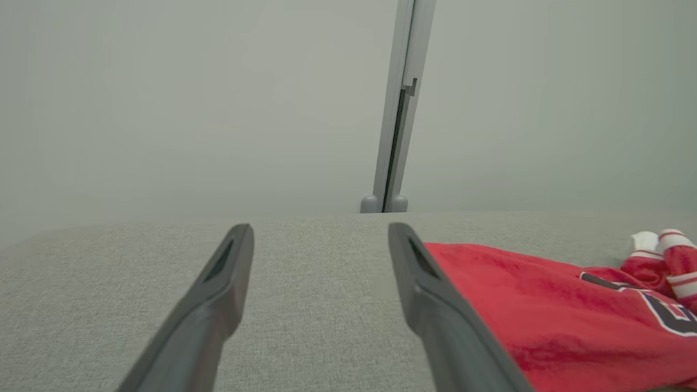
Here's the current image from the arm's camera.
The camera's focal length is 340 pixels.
What's the camera depth reading for the spot at pixel (380, 336)?
263mm

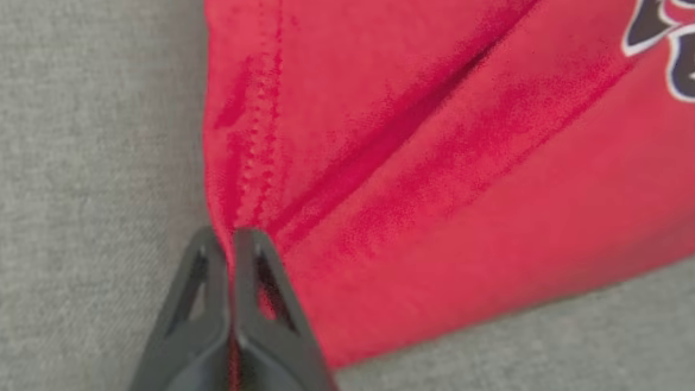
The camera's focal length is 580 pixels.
What's the camera depth reading for the spot at pixel (617, 93)?
169mm

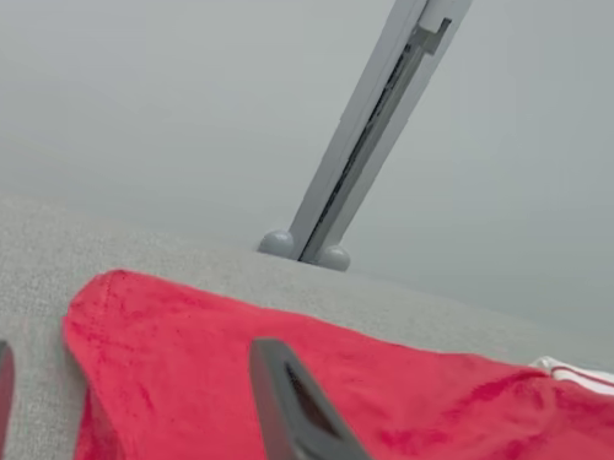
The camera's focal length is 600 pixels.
What's the camera depth reading for the spot at pixel (322, 124)?
704mm

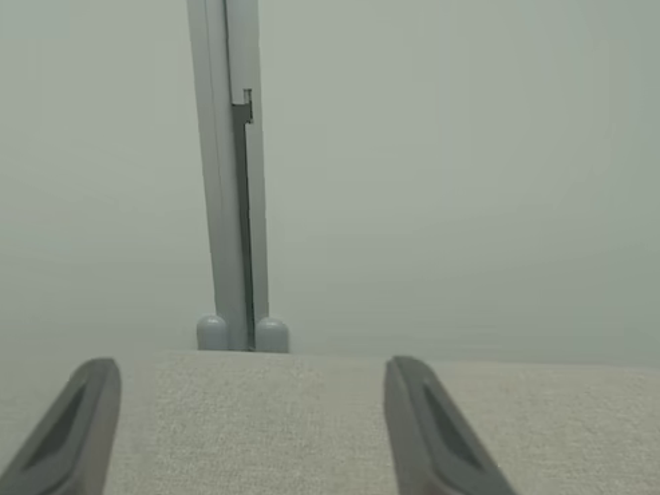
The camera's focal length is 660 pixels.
What's the camera depth reading for the spot at pixel (421, 138)?
706mm

